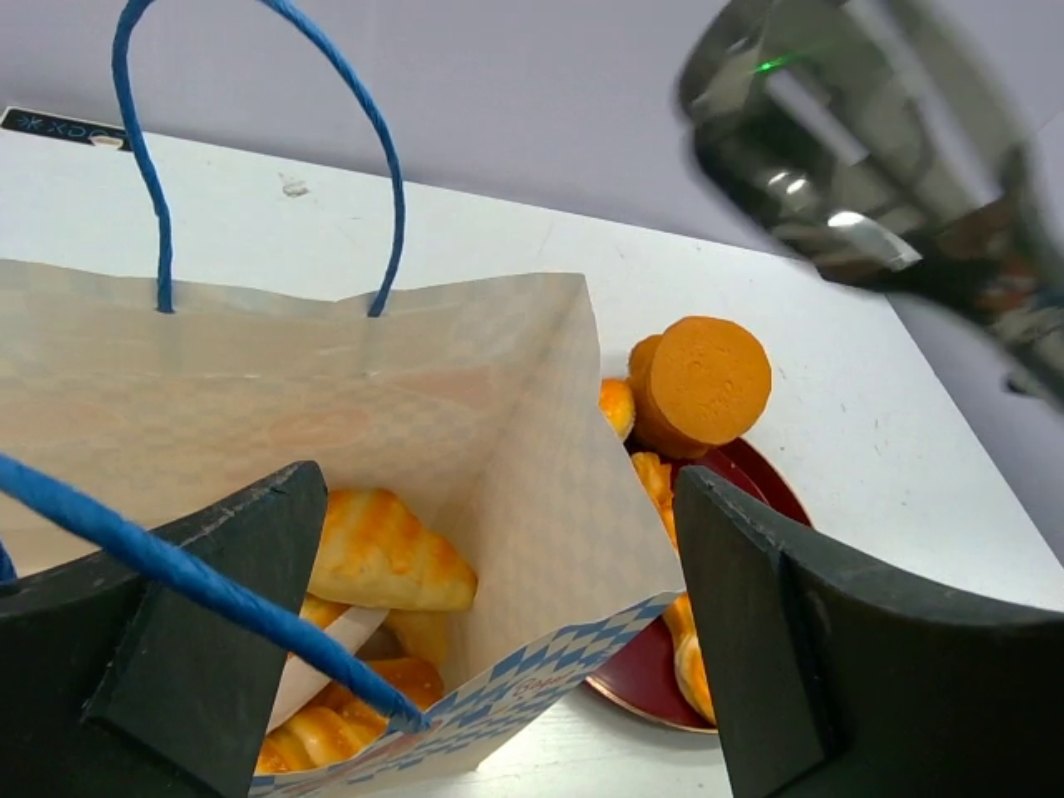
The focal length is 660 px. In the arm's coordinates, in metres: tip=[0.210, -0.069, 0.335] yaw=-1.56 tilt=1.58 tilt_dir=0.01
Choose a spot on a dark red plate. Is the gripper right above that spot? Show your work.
Dark red plate: pixel (637, 680)
Going straight down, the gripper lands at: (326, 765)
Offset right in the image ≈ 0.210 m
Offset up in the image ≈ 0.070 m
Image right, in the arm's axes = (cos(yaw), sin(yaw)) = (cos(-1.56), sin(-1.56)) = (0.011, -1.000)
Image up, in the arm's axes = (-sin(yaw), cos(yaw)) = (1.000, 0.011)
Move = offset right * image right + offset up * image up = 0.210 * (0.011, -1.000) + 0.070 * (1.000, 0.011) = (0.072, -0.209) m
Goal = tip + move = (0.210, -0.069) + (0.072, -0.209) = (0.282, -0.278) m
Distance to move = sqrt(0.072^2 + (-0.209)^2) = 0.221 m
Lined up (within 0.02 m)? 0.221 >= 0.02, so no
